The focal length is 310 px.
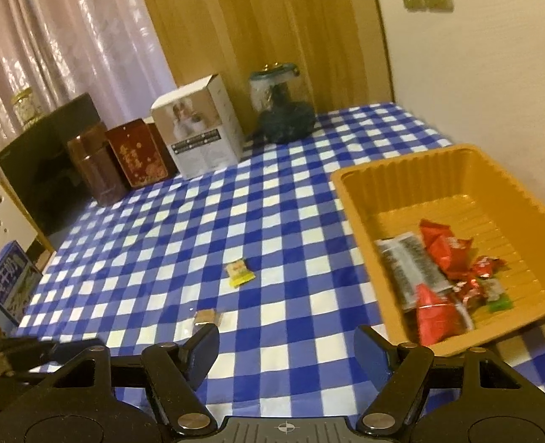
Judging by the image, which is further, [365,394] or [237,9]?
[237,9]

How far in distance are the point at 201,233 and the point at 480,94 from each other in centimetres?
48.8

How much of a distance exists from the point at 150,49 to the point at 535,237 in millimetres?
1640

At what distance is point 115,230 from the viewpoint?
594 millimetres

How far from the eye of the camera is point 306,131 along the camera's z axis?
0.661m

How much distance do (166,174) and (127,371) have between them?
68.0cm

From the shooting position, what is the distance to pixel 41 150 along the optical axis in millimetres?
792

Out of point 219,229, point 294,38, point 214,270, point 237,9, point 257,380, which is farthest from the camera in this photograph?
point 294,38

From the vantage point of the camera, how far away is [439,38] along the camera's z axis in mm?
418

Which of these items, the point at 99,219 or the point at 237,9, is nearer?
the point at 237,9

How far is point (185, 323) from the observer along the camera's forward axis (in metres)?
0.351

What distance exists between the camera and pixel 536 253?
243 millimetres

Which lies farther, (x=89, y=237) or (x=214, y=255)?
(x=89, y=237)

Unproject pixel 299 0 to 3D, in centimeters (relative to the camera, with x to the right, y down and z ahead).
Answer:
(5.4, -50.4, 58.3)

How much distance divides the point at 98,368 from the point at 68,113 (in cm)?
105.9

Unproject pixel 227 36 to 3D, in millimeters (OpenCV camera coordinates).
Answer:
(-105, -424, 625)

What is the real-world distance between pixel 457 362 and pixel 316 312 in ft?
0.792

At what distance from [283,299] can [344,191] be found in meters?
0.138

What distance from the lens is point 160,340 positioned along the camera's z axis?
0.339 metres

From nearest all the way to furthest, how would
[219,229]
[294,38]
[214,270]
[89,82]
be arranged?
[214,270]
[219,229]
[294,38]
[89,82]

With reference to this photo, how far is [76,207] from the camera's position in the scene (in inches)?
36.64

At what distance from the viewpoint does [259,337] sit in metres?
0.304

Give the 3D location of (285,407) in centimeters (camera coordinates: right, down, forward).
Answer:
(1.0, 15.8, 23.5)
